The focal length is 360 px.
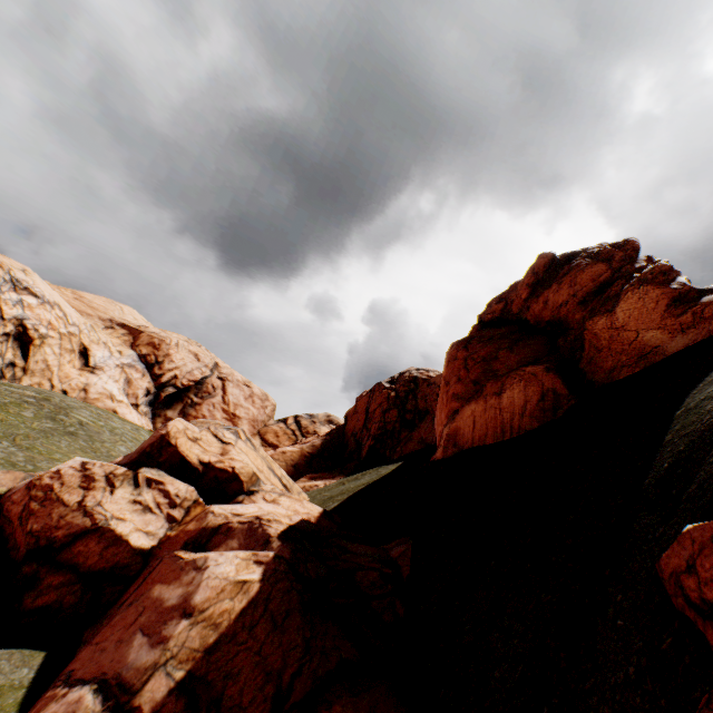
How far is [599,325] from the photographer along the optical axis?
12281mm

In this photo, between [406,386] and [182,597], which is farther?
[406,386]

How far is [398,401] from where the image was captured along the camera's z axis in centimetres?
3644

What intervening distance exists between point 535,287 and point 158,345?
53398mm

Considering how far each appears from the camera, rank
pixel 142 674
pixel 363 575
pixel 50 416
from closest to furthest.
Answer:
pixel 142 674 → pixel 363 575 → pixel 50 416

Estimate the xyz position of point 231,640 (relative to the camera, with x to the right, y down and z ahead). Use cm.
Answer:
(-248, 562, 706)

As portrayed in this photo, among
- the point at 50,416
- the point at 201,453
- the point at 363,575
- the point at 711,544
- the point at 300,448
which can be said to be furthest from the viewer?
the point at 300,448

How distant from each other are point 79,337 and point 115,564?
1608 inches

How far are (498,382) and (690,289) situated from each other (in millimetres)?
6792

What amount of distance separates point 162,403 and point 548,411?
55.7m

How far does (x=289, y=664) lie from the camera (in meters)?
6.91

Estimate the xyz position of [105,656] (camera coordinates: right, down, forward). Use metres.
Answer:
(-5.29, 6.32, 7.50)

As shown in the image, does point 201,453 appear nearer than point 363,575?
No

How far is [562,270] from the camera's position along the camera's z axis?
16.0 metres

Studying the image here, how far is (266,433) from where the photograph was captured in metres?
64.0

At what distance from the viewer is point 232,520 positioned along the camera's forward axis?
37.9 feet

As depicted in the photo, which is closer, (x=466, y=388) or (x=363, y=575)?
(x=363, y=575)

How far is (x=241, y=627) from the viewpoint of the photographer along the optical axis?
7.27 m

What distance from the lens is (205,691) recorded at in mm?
6344

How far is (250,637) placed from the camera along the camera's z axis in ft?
23.4

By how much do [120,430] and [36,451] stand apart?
1176 cm

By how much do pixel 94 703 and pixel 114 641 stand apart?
179 cm

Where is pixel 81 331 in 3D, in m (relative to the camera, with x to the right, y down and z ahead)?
(-33.63, -3.07, 43.66)
